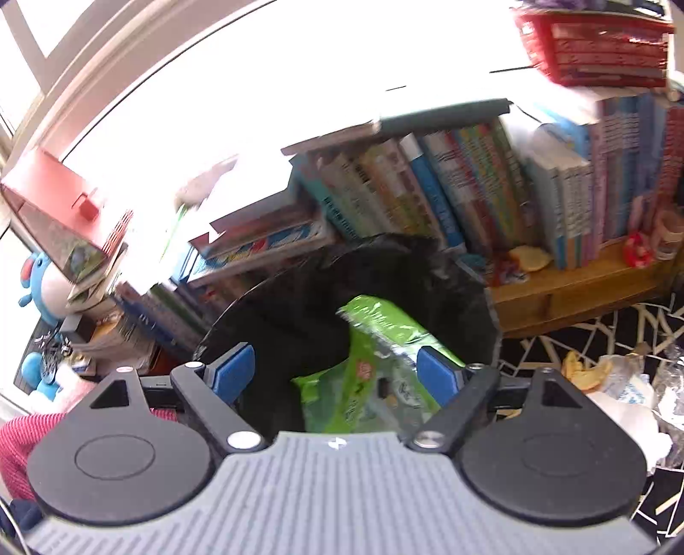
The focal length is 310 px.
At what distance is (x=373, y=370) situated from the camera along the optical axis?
285 millimetres

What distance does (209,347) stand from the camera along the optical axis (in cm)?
31.4

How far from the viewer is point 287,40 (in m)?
0.386

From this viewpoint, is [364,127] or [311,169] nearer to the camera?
[364,127]

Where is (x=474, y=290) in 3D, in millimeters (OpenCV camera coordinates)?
(108, 16, 236)

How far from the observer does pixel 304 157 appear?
29.8 cm

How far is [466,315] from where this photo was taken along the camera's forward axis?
24.8cm

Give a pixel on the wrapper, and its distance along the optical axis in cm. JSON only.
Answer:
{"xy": [367, 366], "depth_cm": 29.3}

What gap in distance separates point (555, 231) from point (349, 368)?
28.8cm

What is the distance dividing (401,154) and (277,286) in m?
0.191

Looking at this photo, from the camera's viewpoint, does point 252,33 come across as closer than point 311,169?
No

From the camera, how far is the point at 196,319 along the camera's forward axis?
1.436 ft

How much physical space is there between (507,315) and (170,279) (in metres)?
0.467

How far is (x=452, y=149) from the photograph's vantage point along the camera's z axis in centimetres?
30.5

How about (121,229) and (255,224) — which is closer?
(255,224)

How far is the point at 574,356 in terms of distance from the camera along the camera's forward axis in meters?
0.343

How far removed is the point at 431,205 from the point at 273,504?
35.3cm

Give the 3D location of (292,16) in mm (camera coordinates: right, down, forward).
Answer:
(-67, -378, 354)
